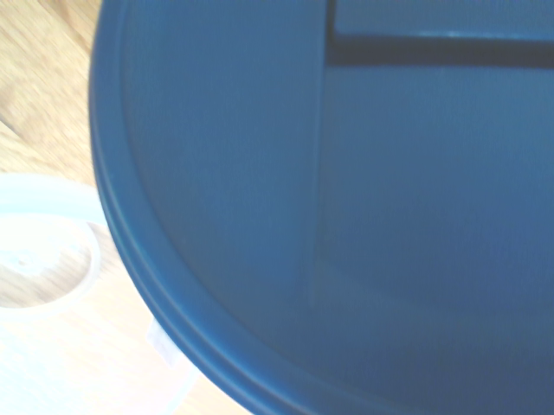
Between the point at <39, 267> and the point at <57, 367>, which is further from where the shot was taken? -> point at <57, 367>
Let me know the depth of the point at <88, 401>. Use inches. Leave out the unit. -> 15.1
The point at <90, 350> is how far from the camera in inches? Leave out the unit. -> 14.4
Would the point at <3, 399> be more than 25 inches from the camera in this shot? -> No.
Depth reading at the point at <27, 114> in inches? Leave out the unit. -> 10.4
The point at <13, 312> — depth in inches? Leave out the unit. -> 12.7
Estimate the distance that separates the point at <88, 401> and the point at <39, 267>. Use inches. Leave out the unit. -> 5.0
